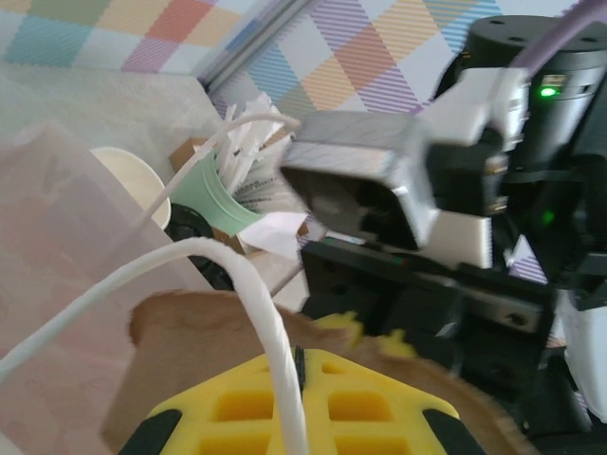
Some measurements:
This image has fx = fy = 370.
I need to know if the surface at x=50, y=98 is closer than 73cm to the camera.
Yes.
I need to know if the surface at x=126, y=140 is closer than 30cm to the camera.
No.
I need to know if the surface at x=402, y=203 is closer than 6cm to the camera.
No.
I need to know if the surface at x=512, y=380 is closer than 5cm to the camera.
No.
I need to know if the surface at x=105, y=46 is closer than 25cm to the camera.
No.
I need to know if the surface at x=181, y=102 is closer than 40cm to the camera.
No.
